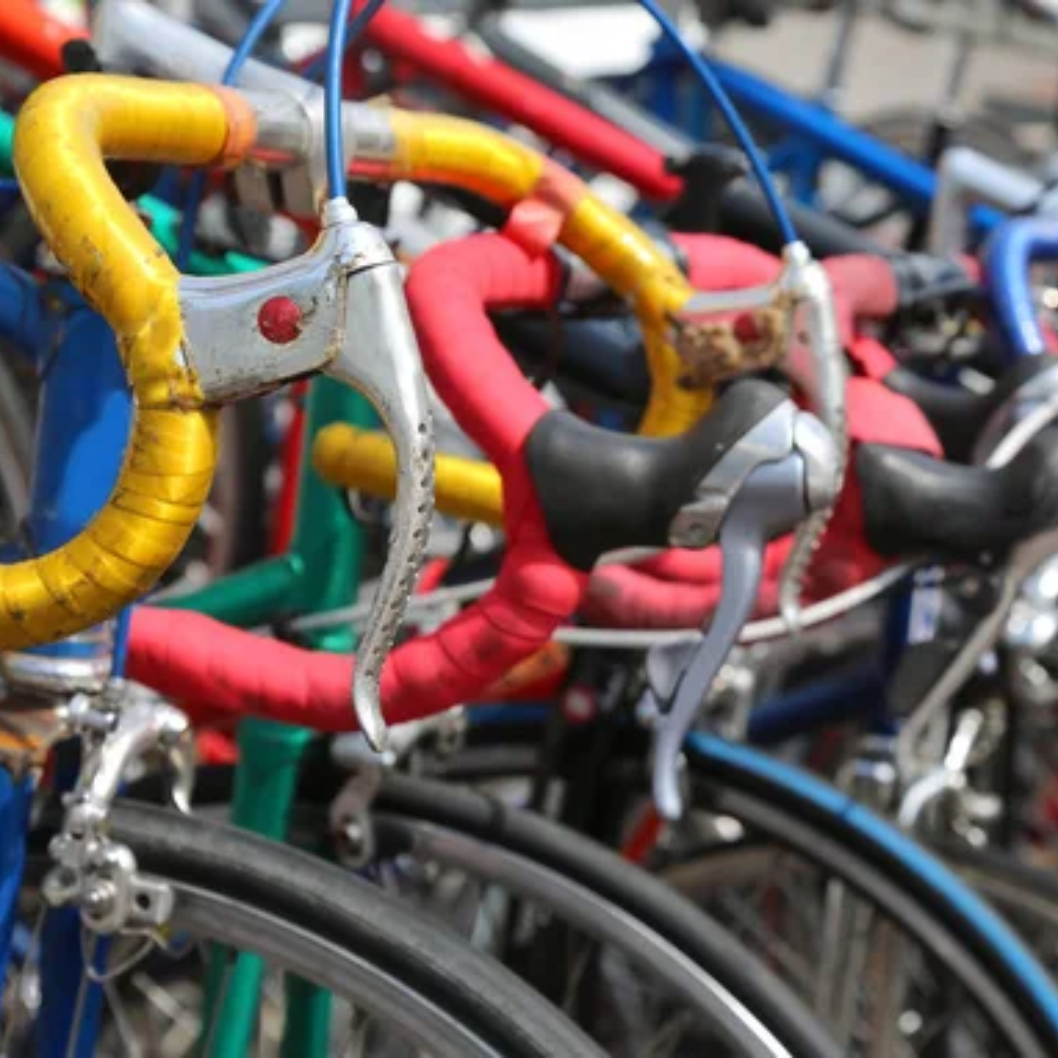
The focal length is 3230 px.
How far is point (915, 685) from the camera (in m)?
1.158
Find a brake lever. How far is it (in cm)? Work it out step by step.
Position in the image: (347, 350)
Endpoints: (292, 261), (380, 743)
Apparent size = sqrt((380 - 292)^2 + (743 - 261)^2) = 490 px
Actual size: about 12.5 cm
Depth = focal length * actual size / apparent size = 3230 * 12.5 / 490 = 82.4 cm
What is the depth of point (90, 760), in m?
0.928
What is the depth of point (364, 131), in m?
0.956
